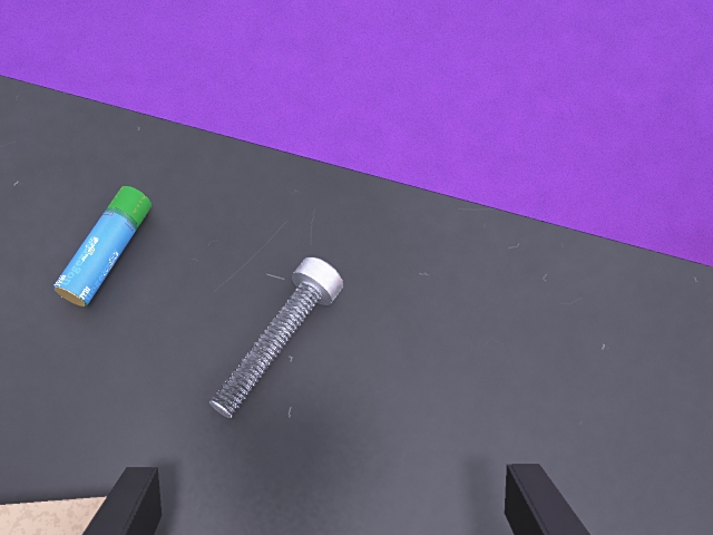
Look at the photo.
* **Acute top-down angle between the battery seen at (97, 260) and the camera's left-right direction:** 69°
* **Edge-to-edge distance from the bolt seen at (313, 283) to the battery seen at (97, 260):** 2.4 inches
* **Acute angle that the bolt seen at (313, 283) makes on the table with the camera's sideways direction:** 58°
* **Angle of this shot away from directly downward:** 28°
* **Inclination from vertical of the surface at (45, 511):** 90°
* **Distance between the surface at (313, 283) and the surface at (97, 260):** 3.3 inches
